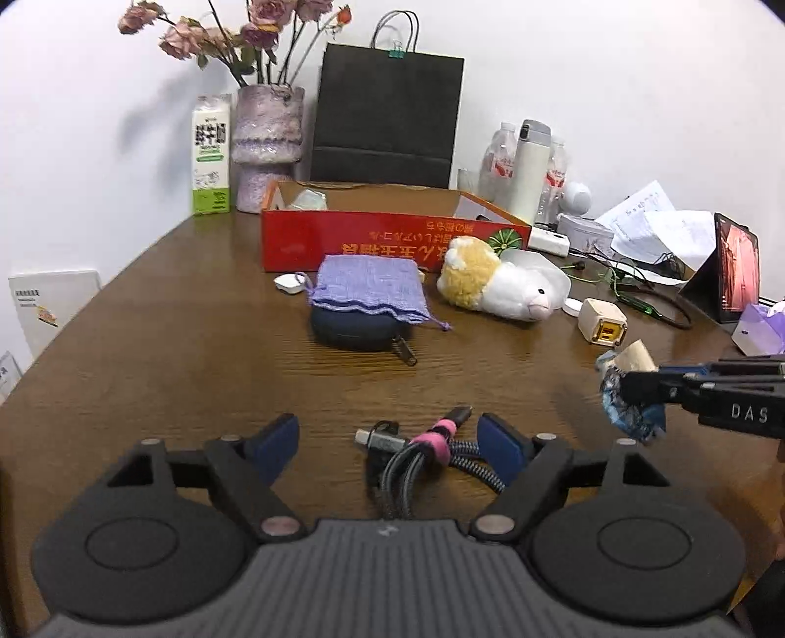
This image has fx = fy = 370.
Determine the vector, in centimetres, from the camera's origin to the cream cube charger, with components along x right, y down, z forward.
(21.5, -0.3, 32.6)
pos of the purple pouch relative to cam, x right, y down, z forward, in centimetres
(-1.7, -3.4, 29.6)
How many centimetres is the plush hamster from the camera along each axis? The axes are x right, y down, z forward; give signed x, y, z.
(10.0, -4.0, 33.6)
